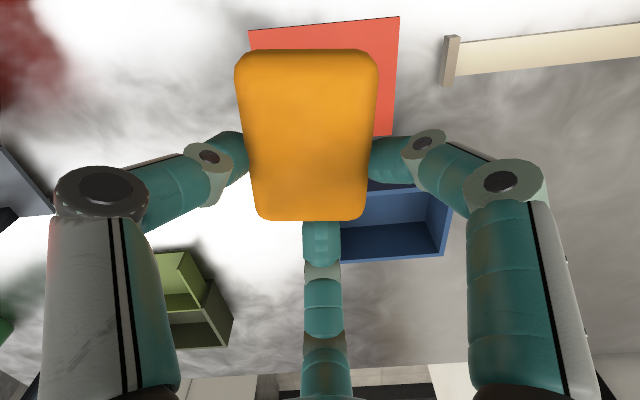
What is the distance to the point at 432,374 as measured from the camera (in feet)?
4.330

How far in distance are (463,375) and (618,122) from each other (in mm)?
950

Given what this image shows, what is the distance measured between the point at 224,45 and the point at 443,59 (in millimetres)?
173

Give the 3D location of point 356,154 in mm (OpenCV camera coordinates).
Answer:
(14, -17, 111)

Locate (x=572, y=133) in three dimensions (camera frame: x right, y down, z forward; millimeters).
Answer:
(240, -63, 282)

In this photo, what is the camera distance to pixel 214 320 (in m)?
0.397

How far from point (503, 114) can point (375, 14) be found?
147mm

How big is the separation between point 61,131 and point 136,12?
13.9 centimetres

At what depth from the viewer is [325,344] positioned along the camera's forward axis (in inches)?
4.77

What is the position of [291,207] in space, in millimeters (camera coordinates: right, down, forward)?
(-12, 3, 125)

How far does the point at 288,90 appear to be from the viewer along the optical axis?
97mm

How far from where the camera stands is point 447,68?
0.767ft

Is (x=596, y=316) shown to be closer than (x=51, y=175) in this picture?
No

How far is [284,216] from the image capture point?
0.128 m

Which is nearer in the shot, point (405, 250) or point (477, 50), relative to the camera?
point (477, 50)

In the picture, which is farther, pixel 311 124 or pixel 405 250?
pixel 405 250

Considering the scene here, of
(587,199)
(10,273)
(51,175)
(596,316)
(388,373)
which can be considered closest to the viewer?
(51,175)

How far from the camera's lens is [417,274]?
0.407m

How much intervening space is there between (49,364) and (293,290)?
39.2cm

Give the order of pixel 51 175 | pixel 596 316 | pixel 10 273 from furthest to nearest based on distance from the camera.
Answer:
pixel 596 316 > pixel 10 273 > pixel 51 175

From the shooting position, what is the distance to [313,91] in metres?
0.097

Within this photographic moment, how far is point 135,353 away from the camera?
0.159 ft

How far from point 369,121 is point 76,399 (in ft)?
0.326
